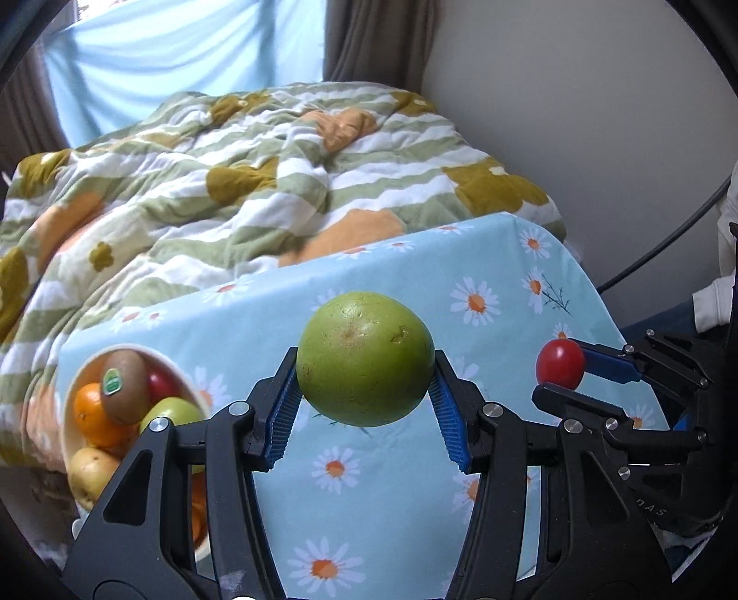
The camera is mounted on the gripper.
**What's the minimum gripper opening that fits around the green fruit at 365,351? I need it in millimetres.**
49 mm.

